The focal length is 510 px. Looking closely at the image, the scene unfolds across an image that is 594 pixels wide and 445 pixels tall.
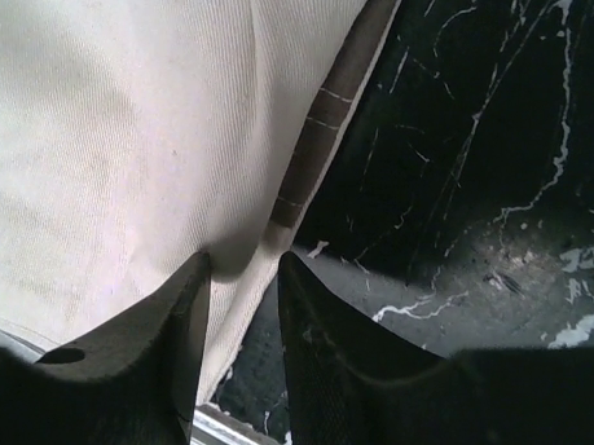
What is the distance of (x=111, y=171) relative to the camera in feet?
0.486

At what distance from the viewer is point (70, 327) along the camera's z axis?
0.173 m

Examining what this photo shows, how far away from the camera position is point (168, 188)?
139 millimetres

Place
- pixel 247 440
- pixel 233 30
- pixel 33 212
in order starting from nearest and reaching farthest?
pixel 233 30 < pixel 33 212 < pixel 247 440

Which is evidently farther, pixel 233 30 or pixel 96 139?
pixel 96 139

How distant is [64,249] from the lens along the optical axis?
160 millimetres

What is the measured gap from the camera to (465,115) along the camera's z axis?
0.428 feet

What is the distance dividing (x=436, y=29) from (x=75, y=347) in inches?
4.16

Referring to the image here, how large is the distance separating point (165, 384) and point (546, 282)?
0.110 meters

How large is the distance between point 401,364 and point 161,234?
9.1 cm

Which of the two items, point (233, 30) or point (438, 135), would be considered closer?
point (233, 30)

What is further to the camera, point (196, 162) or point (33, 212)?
point (33, 212)

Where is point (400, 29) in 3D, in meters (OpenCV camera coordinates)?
(0.026, -0.048, 0.126)

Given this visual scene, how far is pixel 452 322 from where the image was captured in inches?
6.19

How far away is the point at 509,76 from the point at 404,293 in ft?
0.224

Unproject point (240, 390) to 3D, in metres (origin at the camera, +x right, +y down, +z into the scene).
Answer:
(-0.022, 0.065, 0.198)

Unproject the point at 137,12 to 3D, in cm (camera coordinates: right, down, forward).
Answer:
(-3.8, -5.0, 11.6)

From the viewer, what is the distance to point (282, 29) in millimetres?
110

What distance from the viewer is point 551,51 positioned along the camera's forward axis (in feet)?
0.389

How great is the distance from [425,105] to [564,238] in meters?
0.050

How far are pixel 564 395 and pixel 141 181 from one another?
5.12 inches

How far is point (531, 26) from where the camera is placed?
0.117 meters

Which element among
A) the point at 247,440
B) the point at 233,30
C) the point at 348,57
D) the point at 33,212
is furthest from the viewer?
the point at 247,440
